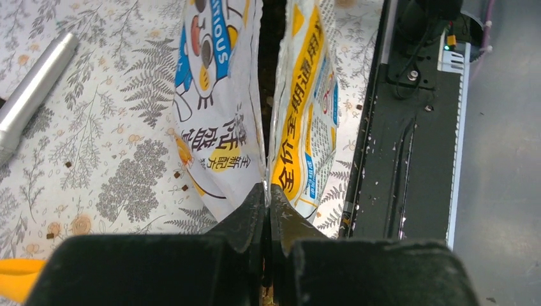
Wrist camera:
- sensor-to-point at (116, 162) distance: 403 mm.
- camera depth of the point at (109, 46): 453 mm.
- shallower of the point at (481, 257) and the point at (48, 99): The point at (481, 257).
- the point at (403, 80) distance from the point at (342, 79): 87 mm.
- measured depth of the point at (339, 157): 389 mm.
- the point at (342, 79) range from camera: 418 mm.
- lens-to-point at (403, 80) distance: 402 mm.
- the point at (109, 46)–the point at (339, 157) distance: 416 mm.
